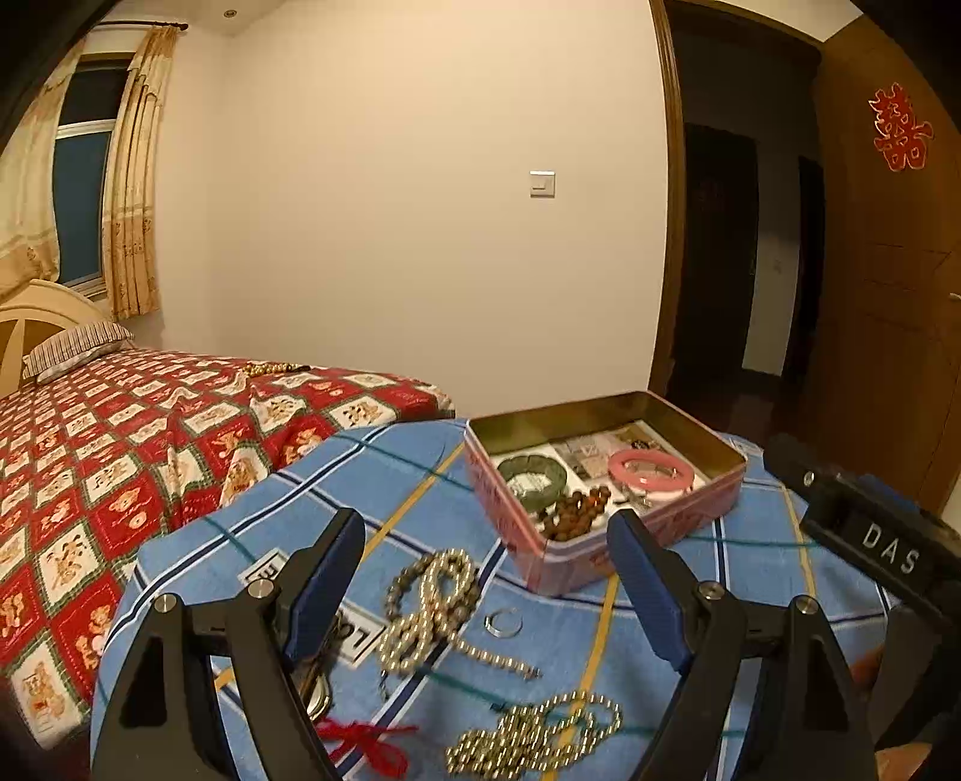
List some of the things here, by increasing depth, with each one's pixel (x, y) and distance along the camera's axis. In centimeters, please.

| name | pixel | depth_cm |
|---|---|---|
| silver ring | [319, 703] | 12.4 |
| pink metal box | [546, 567] | 19.1 |
| pearl necklace | [450, 590] | 19.9 |
| brown bead bracelet | [573, 516] | 23.4 |
| green bangle | [533, 501] | 25.5 |
| pink bangle | [683, 479] | 26.9 |
| white light switch | [542, 182] | 109.6 |

